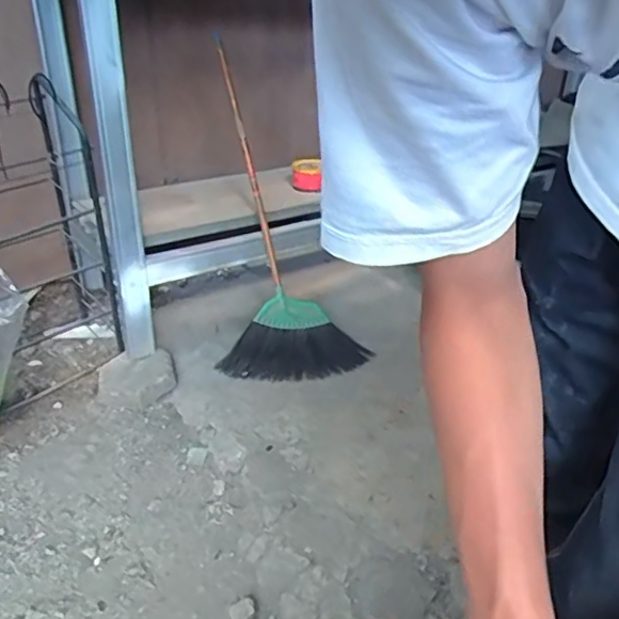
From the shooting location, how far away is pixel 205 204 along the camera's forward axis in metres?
1.783

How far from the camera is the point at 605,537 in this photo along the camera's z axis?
0.607 meters

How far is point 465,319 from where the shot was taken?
15.53 inches

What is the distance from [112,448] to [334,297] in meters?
0.798

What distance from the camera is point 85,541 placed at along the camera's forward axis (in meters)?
1.294

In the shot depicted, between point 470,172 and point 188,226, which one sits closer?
point 470,172

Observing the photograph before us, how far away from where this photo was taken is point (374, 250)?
0.359m

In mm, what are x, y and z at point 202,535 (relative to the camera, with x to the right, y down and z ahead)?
(-223, 469, 1304)

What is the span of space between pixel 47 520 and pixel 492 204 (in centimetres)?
130.2

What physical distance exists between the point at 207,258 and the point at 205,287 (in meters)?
0.379

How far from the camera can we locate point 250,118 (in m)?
2.002

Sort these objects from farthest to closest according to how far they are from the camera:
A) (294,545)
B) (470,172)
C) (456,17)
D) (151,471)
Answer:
(151,471) → (294,545) → (470,172) → (456,17)

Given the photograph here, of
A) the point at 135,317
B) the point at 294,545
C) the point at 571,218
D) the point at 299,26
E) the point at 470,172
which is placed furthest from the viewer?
the point at 299,26

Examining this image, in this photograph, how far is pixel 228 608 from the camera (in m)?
1.153

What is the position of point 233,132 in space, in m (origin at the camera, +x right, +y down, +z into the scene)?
(-0.241, -0.558, 1.985)

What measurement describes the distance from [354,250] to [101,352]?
154.3 cm

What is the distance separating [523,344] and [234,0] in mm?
1710

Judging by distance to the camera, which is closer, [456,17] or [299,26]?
[456,17]

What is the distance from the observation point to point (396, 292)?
6.422ft

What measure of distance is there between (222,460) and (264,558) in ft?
0.958

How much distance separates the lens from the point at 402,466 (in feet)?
4.658

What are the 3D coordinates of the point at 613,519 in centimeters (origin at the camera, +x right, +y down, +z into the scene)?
(29.3, 20.2, 60.6)

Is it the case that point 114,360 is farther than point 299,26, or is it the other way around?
point 299,26
